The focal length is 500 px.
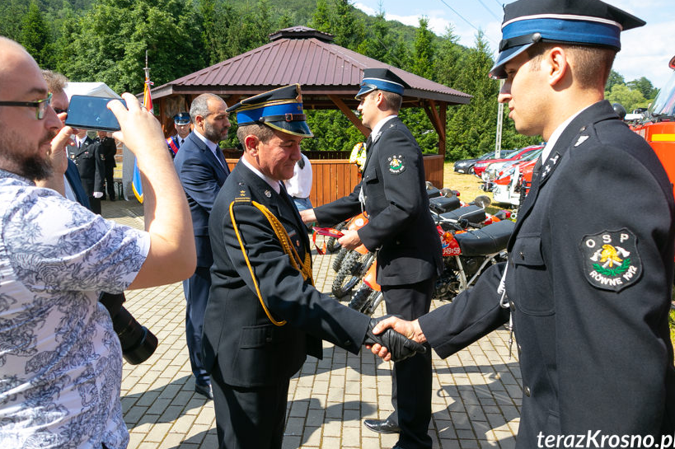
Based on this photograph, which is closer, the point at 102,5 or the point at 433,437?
the point at 433,437

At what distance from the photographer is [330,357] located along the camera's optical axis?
481cm

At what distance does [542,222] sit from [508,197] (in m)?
13.2

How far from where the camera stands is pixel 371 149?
10.8ft

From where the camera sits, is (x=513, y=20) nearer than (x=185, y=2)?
Yes

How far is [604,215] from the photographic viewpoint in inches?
46.4

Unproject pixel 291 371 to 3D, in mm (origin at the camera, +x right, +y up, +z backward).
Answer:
(-216, -685, -2313)

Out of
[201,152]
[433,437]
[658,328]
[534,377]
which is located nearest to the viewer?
[658,328]

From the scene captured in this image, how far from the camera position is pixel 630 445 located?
1153 millimetres

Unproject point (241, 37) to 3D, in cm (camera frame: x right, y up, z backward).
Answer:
(-849, 1660, -4392)

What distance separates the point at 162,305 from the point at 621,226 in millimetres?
6090

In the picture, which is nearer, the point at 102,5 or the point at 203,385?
the point at 203,385

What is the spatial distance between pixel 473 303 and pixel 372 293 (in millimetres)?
3102

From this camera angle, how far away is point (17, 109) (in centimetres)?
115

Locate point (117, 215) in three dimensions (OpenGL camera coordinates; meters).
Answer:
(-5.85, 0.24, -13.11)

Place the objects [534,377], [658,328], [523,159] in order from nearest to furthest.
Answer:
1. [658,328]
2. [534,377]
3. [523,159]

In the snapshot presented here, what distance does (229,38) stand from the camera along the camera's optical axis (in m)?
44.1

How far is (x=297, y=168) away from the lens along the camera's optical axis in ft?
23.8

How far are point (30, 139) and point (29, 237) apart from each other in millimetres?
269

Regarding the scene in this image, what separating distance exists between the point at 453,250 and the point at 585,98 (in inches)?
174

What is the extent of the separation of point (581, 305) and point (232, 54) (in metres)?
46.3

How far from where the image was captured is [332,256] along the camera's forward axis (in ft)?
29.5

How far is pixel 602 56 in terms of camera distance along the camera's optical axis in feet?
4.77
